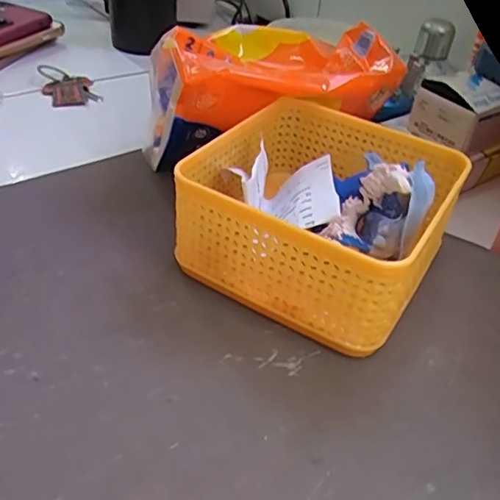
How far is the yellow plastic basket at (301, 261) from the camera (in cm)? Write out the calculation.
Opposite edges: (178, 162), (420, 283)
True size ≈ 15.7 cm
Size in the image = √((420 − 178)² + (283 − 162)²) = 271 px
Focal length ≈ 530 px
Depth = focal length × true size / size in the image = 530 × 15.7 / 271 = 30.7 cm
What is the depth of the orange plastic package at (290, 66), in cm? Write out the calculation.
Opposite edges: (149, 129), (405, 64)
True size ≈ 18.5 cm
Size in the image = √((405 − 149)² + (129 − 64)²) = 264 px
Depth = focal length × true size / size in the image = 530 × 18.5 / 264 = 37.1 cm
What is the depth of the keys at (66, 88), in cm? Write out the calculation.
Opposite edges: (37, 66), (102, 100)
True size ≈ 6.8 cm
Size in the image = √((102 − 37)² + (100 − 66)²) = 73 px
Depth = focal length × true size / size in the image = 530 × 6.8 / 73 = 49.4 cm
